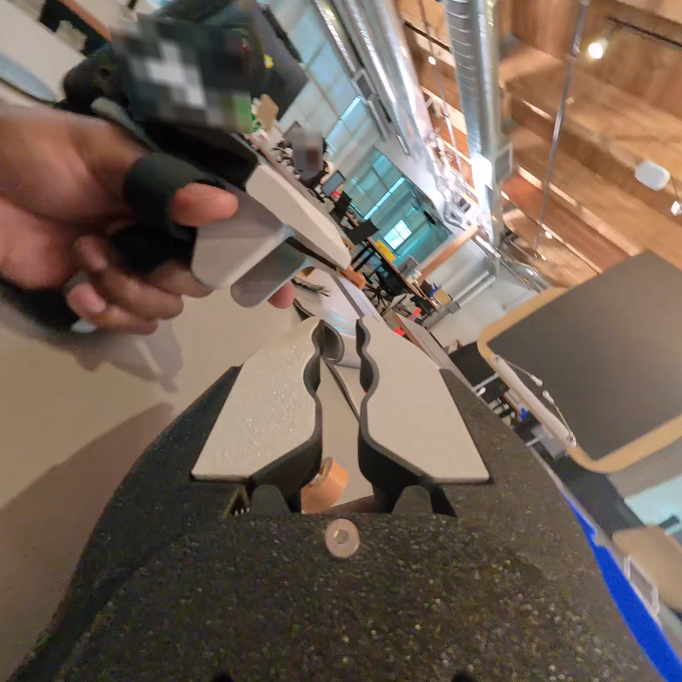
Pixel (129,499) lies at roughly 5.8 centimeters from the camera.
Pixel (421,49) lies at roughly 463.8 centimeters from the camera.
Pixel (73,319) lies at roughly 16.3 centimeters from the camera.
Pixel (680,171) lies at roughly 249.1 centimeters from the camera.
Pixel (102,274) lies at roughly 13.6 centimeters from the camera.
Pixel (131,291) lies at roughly 14.3 centimeters from the camera.
